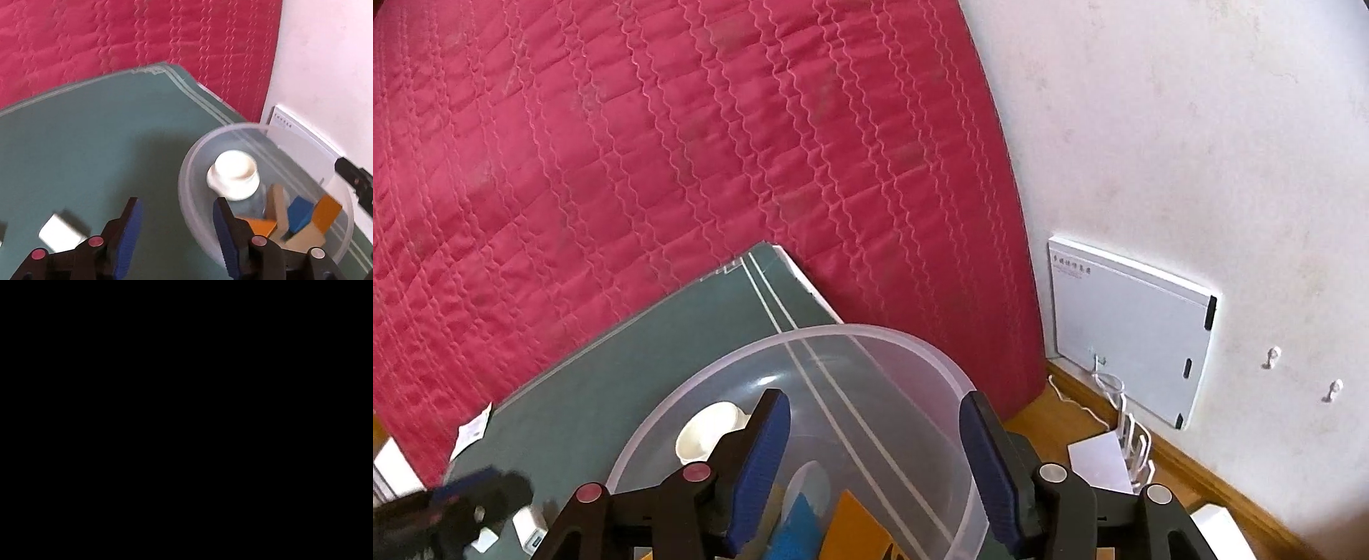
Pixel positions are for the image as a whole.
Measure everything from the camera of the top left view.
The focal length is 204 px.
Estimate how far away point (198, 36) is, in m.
0.54
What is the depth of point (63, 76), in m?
0.43
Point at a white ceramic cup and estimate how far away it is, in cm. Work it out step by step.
Position in the image: (233, 173)
Opposite edges: (215, 160), (255, 191)
Size in the image = √((255 − 215)² + (191 − 160)²) = 51 px
Physical size ≈ 6.0 cm
Depth = focal length × physical size ÷ size in the image = 204 × 6.0 ÷ 51 = 24.0 cm
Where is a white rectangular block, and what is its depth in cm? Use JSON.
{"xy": [59, 233], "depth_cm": 15.9}
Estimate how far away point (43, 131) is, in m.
0.30
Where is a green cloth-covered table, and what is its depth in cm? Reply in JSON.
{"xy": [53, 162], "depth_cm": 25.3}
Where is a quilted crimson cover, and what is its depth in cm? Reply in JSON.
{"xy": [99, 0], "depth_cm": 35.5}
